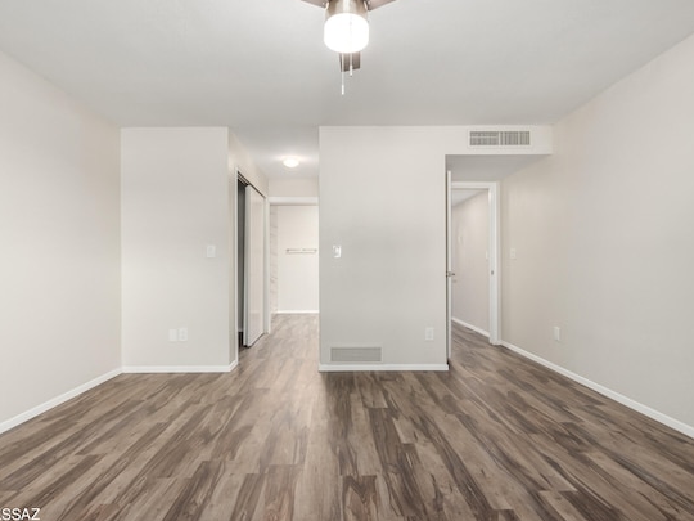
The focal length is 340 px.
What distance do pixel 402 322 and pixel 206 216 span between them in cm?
222

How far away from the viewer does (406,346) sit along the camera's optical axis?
3.41 m

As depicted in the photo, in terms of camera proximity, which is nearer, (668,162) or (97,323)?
(668,162)

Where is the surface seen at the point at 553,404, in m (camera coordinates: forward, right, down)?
(2.54, 1.53, 1.07)

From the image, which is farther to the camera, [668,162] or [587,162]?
[587,162]

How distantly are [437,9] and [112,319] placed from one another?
3.56 m

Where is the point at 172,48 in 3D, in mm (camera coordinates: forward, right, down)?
(2151, -1101, -1337)

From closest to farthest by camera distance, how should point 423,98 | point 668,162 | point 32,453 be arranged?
1. point 32,453
2. point 668,162
3. point 423,98

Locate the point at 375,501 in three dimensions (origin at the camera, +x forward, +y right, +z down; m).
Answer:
(1.47, 0.12, 1.05)

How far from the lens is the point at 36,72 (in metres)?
2.40

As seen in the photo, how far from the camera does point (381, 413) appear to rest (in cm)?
237

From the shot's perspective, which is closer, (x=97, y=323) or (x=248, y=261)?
(x=97, y=323)

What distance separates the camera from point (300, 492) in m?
1.53

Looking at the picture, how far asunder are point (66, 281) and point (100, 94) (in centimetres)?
150

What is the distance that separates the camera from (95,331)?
295cm

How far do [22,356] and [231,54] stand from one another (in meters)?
2.44

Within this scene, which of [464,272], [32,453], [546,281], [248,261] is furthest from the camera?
[464,272]

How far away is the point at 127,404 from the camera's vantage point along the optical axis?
2.54 meters

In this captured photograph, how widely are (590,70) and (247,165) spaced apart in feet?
11.1

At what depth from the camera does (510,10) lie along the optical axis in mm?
1880

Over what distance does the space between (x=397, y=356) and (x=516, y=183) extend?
2.51 m

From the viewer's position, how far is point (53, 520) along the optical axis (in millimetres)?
1346

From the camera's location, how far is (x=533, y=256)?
3.73m
